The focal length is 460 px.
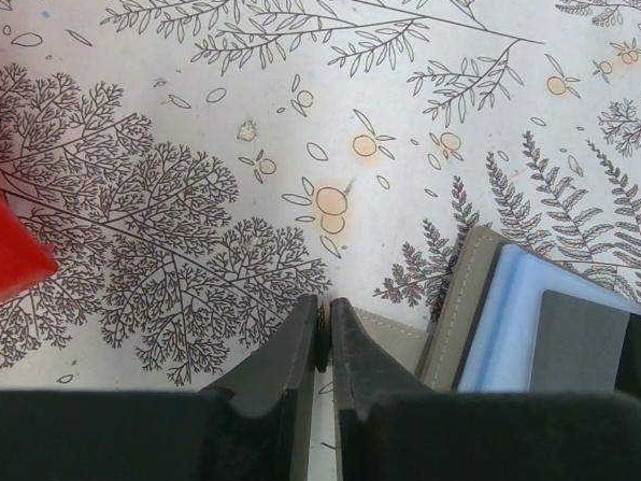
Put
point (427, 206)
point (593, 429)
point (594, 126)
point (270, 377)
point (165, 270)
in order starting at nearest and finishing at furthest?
point (593, 429)
point (270, 377)
point (165, 270)
point (427, 206)
point (594, 126)

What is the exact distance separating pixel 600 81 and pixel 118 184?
0.19m

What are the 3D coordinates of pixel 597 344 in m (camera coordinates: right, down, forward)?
(0.097, 0.037, 0.158)

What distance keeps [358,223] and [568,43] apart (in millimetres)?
122

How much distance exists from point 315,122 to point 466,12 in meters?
0.08

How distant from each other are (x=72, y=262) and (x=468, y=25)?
0.547ft

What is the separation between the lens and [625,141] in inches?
7.43

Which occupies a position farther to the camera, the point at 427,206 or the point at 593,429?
the point at 427,206

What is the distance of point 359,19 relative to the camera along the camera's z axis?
6.79 inches

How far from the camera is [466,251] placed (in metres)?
0.16

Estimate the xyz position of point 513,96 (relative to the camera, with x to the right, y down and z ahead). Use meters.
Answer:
(0.076, -0.057, 0.181)

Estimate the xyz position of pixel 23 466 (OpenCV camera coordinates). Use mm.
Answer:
(-20, 15, 31)

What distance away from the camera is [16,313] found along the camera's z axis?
13.6 centimetres

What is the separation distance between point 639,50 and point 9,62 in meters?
0.24

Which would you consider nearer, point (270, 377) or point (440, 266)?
point (270, 377)

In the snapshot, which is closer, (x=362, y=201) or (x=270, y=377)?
(x=270, y=377)

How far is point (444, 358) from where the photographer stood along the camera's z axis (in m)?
0.15

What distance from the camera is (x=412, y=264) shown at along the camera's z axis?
0.531 ft

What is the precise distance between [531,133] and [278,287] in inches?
4.57

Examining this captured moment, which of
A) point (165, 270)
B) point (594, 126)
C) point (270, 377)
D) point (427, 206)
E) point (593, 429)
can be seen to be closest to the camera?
point (593, 429)

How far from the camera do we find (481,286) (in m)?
0.16

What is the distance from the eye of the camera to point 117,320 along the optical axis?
0.461 feet

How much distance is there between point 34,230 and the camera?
0.459 feet
